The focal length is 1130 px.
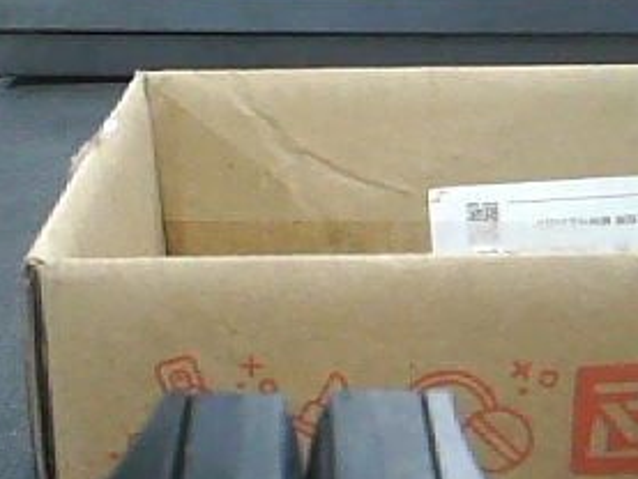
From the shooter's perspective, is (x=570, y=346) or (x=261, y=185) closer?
(x=570, y=346)

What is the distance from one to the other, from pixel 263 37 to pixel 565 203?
618 mm

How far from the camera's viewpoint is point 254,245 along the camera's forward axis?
0.43 metres

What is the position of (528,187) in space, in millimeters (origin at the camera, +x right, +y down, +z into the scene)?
(70, -17, 382)

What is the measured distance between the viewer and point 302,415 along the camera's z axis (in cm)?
25.3

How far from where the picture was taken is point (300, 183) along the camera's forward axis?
0.41 metres

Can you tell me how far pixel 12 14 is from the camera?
3.168 feet

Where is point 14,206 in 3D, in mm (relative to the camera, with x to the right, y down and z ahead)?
(-192, -21, 714)

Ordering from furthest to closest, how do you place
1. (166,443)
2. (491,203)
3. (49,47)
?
(49,47) > (491,203) > (166,443)

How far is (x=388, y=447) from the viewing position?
95 millimetres

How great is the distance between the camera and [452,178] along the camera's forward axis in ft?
1.34

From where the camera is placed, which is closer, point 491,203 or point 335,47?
point 491,203

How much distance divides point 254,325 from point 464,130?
0.18 metres

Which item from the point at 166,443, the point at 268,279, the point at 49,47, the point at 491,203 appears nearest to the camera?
the point at 166,443

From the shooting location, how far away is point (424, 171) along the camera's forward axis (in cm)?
40.9

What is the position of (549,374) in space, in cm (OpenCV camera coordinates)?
(4.8, 2.8, 24.5)

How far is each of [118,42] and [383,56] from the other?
227mm

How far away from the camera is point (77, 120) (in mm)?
858

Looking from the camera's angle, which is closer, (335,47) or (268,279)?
(268,279)

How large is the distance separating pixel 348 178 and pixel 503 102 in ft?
0.20

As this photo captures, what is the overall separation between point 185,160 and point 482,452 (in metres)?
0.20

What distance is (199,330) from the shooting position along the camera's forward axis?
244 millimetres

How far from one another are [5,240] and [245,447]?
1.952ft
